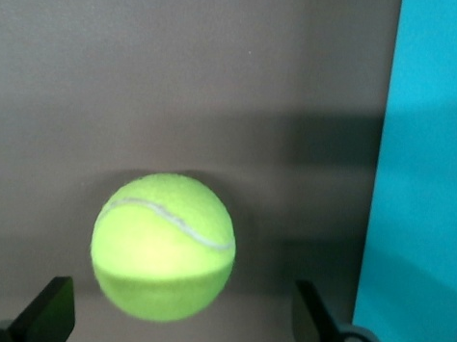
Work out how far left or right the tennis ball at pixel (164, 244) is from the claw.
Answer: 0.3 inches to the left
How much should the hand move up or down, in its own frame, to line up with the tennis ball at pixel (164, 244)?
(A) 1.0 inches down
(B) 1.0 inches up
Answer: (B)
